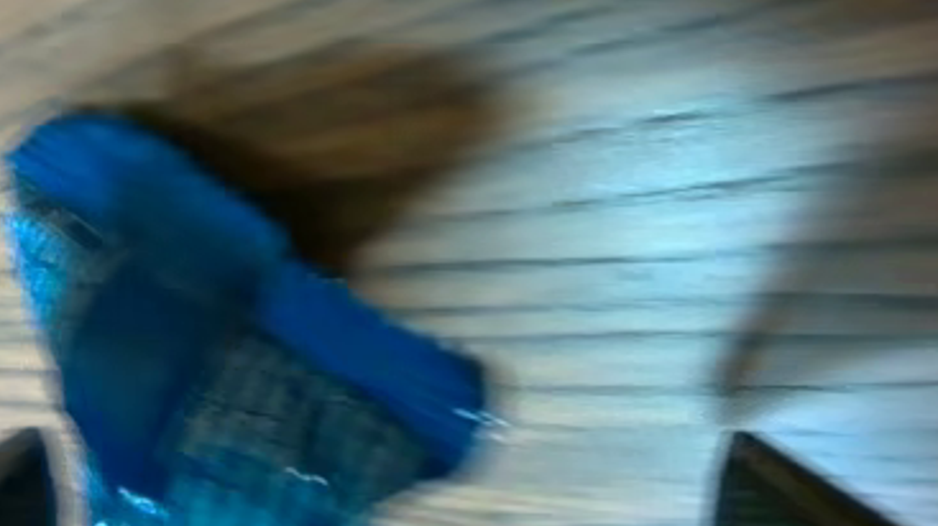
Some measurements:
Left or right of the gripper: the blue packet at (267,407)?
left
